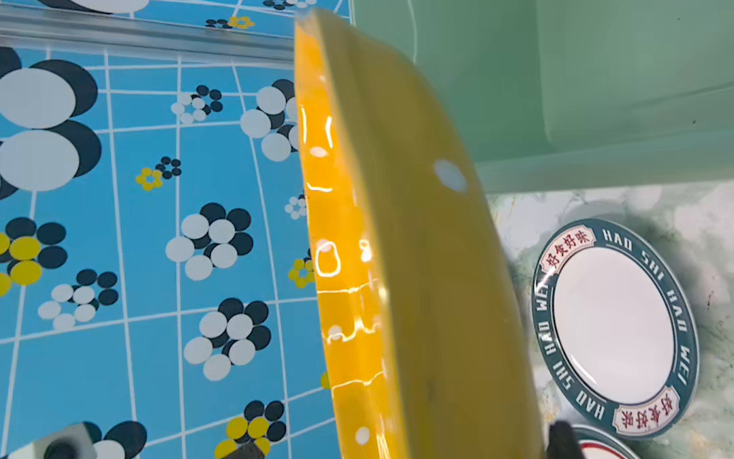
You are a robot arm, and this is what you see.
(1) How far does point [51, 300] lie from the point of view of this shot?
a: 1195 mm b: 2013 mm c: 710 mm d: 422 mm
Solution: c
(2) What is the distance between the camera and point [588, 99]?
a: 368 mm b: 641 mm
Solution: a
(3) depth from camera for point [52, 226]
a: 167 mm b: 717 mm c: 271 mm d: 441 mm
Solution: b
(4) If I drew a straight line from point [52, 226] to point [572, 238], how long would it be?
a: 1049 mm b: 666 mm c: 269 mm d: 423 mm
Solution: b
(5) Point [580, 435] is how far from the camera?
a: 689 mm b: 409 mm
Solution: b
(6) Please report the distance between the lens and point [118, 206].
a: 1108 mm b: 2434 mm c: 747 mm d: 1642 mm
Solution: c
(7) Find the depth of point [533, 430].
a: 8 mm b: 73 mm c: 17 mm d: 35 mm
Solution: b
